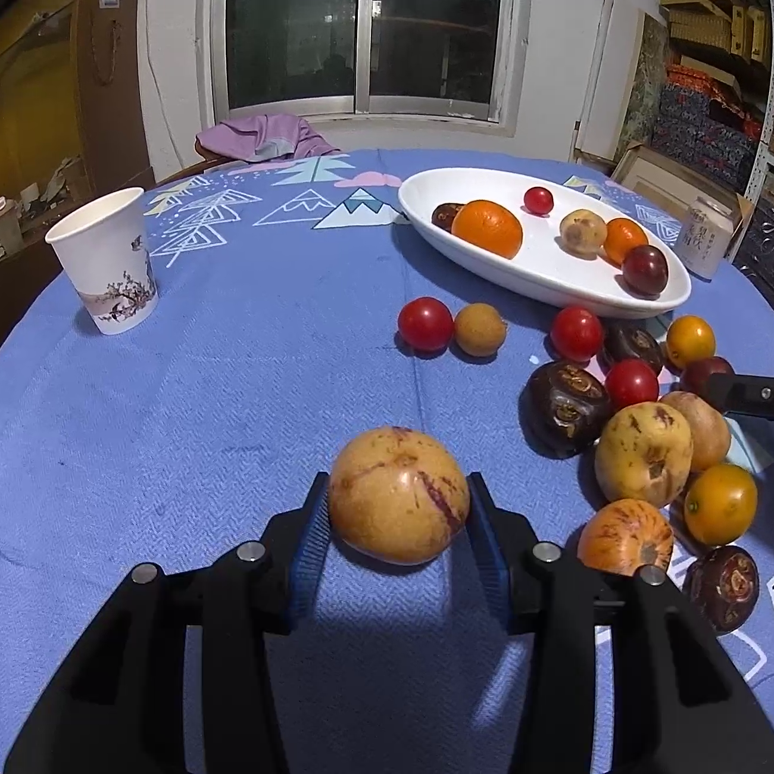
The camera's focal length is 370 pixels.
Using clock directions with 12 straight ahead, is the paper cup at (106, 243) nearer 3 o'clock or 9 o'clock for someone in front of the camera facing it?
3 o'clock
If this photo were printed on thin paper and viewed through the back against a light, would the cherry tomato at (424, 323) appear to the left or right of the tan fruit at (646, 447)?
right
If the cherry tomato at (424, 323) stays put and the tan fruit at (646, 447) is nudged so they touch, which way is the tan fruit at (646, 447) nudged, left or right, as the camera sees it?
left
